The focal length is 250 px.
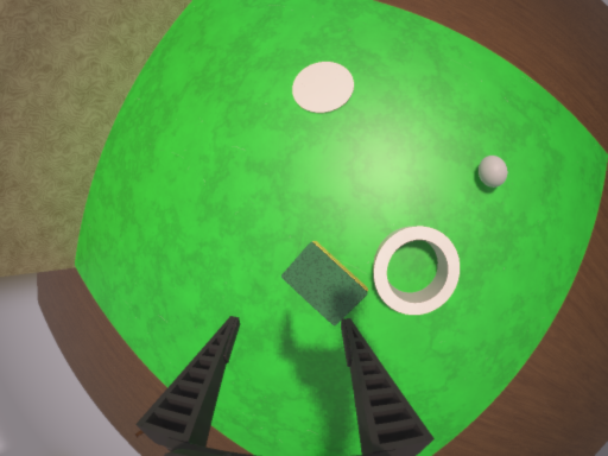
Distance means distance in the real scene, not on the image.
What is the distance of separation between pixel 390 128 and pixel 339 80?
0.110 meters

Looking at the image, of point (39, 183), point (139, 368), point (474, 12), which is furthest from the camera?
point (139, 368)

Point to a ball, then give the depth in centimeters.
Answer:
[493, 171], 24.1 centimeters

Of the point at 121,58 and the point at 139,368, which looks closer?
the point at 121,58

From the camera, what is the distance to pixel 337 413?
335mm

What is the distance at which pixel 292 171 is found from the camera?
0.351 meters

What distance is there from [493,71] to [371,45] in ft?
0.694

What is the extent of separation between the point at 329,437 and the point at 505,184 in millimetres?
514

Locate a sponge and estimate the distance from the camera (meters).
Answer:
(324, 283), 0.313 meters

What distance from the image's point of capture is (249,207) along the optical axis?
0.369 m

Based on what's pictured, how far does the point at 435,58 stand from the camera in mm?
289

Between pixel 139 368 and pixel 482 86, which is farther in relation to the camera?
pixel 139 368

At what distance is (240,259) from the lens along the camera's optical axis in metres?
0.374

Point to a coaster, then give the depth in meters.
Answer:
(323, 87), 0.333 meters

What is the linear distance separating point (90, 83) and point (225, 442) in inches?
100.41

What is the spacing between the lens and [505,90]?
259mm

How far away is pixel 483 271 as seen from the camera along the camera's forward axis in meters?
0.280

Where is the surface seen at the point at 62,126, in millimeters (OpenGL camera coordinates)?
(-569, 239, -346)

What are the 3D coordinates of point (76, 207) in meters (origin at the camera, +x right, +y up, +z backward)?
(-0.644, 0.059, -0.489)

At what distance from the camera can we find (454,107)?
0.286 meters
